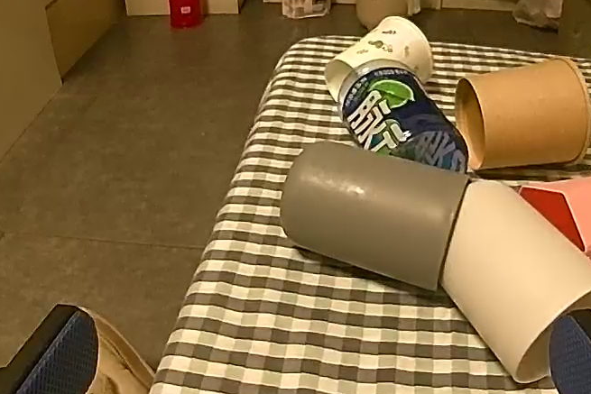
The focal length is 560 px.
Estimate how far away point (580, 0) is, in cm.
116.3
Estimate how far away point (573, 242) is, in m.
0.288
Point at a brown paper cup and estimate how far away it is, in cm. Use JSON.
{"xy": [530, 113], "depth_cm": 38.3}
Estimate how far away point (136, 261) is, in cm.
101.8
